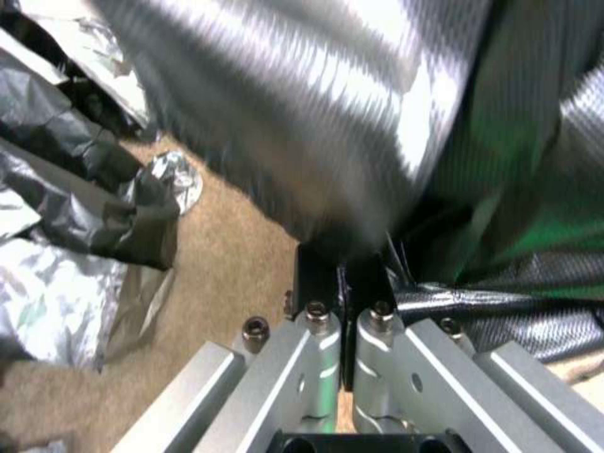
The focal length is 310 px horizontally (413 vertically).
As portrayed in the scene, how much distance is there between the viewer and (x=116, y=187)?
31.7cm

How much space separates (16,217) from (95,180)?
0.249 feet

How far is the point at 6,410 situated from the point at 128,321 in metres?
0.123

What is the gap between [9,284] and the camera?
0.228 meters

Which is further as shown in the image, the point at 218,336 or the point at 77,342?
the point at 218,336

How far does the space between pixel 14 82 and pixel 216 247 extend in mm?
209

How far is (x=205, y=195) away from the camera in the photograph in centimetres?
37.3

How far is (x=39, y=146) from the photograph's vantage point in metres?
0.275

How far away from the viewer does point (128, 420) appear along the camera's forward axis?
0.927 feet

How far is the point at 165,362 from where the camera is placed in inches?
11.81

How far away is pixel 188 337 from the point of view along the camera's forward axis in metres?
0.310

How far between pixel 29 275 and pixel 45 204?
0.043 metres

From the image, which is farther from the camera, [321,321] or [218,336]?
[218,336]

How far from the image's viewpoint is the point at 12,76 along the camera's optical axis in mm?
268

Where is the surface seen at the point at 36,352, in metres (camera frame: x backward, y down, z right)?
(-0.233, 0.072, -0.205)

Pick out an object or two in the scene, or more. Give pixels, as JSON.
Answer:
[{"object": "glossy trash bag", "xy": [327, 120]}]

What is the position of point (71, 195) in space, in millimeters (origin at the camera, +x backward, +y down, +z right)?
(-243, -19, -186)

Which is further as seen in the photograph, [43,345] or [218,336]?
[218,336]
